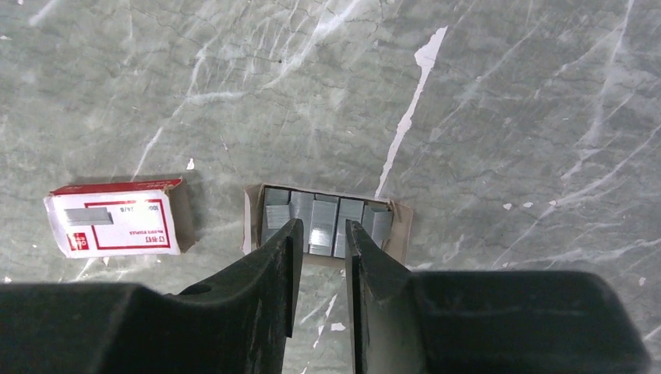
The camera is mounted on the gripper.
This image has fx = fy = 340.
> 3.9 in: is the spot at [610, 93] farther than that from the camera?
yes
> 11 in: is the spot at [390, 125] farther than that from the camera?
no
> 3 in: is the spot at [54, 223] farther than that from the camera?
yes
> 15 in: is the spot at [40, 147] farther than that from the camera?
no
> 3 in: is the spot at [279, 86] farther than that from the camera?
yes
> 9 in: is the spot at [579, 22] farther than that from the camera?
no
